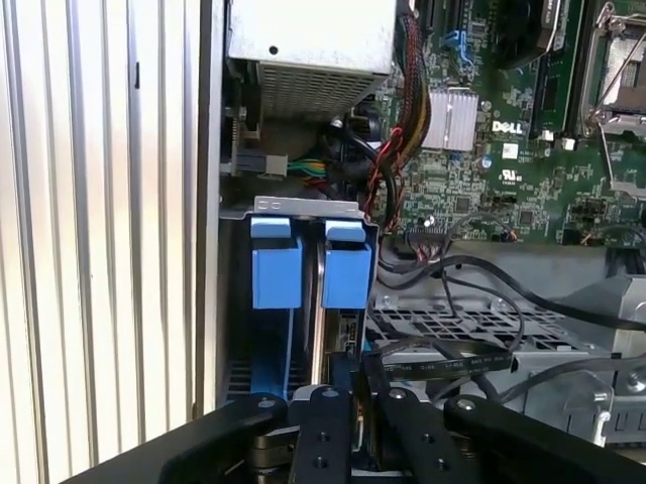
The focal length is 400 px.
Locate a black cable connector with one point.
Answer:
[348,378]

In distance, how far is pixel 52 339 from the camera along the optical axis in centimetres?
30.0

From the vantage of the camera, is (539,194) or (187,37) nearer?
(187,37)

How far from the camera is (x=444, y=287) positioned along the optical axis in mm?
326

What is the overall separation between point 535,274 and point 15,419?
1.462 ft

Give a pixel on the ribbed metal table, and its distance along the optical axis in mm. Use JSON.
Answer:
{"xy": [101, 252], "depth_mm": 297}

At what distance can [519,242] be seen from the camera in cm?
33.9

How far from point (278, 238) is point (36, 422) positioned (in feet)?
0.922

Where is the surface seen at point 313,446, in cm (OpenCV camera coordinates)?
(-0.2, 4.3, 8.6)

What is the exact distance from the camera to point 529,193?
332 mm

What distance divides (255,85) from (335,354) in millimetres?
130

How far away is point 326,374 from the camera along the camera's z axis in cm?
18.9

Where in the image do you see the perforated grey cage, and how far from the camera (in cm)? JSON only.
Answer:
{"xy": [454, 328], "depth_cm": 29.7}

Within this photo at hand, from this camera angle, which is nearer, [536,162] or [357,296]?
[357,296]

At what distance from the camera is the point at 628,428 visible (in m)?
0.284

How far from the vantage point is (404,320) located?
0.307 meters

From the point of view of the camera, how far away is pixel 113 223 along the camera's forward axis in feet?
0.969

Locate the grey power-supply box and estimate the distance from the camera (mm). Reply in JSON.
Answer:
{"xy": [307, 45], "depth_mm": 149}

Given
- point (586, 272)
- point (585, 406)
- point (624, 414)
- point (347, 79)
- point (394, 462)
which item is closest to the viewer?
point (394, 462)

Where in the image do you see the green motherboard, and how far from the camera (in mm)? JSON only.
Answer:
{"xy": [506, 121], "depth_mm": 317}

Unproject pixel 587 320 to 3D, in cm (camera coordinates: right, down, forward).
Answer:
(19.1, 5.3, 28.5)

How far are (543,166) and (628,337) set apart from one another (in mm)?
144
